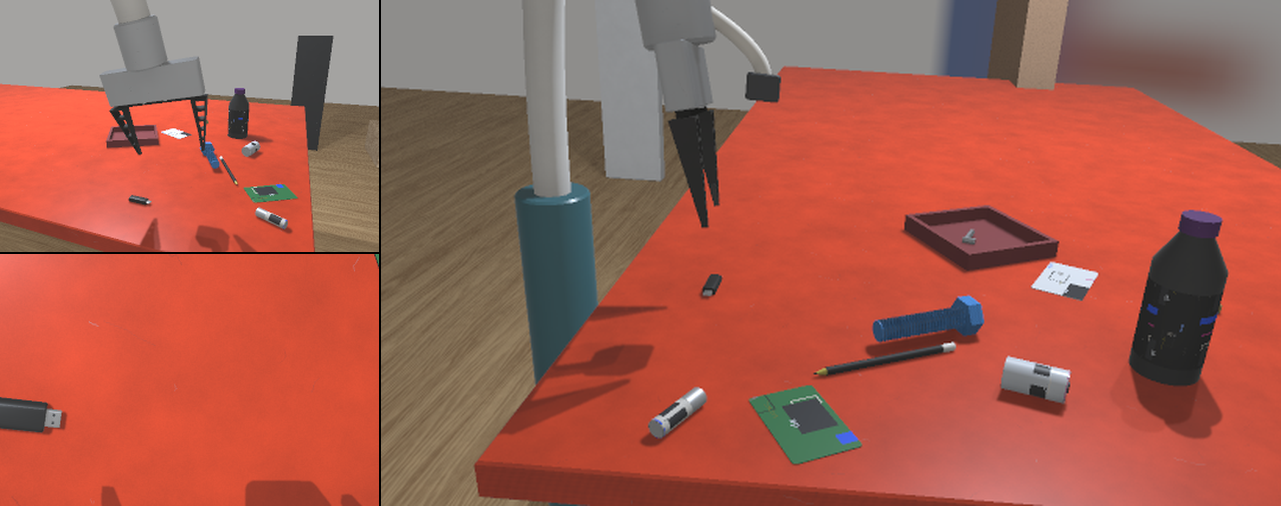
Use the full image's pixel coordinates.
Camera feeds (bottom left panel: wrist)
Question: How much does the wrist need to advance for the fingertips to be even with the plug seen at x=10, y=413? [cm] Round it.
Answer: 8

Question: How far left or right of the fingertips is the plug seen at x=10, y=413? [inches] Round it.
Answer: 3 to the left

